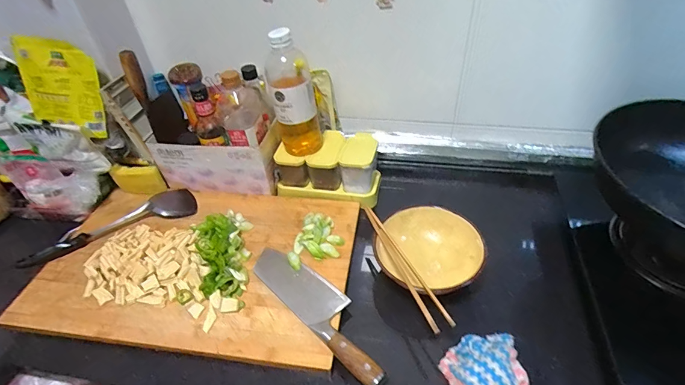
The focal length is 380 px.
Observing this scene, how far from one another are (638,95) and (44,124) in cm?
111.0

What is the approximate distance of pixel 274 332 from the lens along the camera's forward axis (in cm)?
57.3

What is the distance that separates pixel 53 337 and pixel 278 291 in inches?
13.93

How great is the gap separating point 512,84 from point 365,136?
308 millimetres

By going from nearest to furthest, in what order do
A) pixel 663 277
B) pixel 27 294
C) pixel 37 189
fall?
pixel 663 277
pixel 27 294
pixel 37 189

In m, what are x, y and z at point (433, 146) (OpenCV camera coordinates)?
(0.202, -0.102, 0.833)

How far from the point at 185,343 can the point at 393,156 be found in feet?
1.800

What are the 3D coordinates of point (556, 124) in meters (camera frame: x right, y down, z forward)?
(0.440, -0.140, 0.771)

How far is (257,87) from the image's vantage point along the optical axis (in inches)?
30.03

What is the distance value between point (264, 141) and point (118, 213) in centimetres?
33.8

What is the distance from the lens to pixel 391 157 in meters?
0.850

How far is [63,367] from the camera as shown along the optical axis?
1.861ft

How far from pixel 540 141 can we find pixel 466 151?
14.9 cm

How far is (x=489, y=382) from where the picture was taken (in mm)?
482

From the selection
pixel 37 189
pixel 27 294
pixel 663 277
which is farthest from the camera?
pixel 37 189

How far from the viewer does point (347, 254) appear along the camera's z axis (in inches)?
26.19

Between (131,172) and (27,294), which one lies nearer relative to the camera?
(27,294)

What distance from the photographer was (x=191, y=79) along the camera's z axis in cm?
72.4

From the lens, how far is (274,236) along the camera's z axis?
2.315 ft

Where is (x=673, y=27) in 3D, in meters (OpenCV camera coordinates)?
(0.577, -0.288, 0.653)

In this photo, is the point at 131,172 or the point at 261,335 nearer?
the point at 261,335

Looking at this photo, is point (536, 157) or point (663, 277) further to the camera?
point (536, 157)

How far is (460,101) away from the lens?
77.1cm
